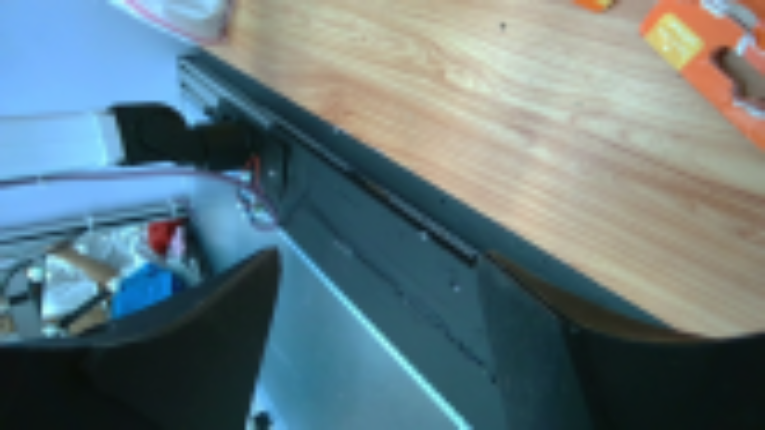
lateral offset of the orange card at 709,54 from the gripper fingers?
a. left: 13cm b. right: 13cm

b.

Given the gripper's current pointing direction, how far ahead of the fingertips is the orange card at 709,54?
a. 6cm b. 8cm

a.

